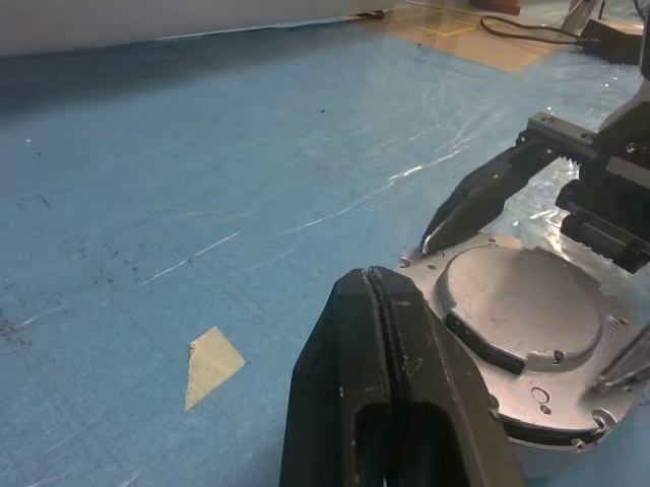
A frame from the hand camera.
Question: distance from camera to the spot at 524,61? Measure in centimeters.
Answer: About 61.4 centimeters

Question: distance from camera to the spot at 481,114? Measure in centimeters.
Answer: About 42.4 centimeters

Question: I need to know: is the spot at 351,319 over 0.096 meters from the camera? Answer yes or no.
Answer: No

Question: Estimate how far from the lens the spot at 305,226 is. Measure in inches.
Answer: About 9.6 inches

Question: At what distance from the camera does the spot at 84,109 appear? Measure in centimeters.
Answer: About 33.8 centimeters

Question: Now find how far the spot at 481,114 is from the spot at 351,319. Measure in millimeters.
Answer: About 418 millimeters

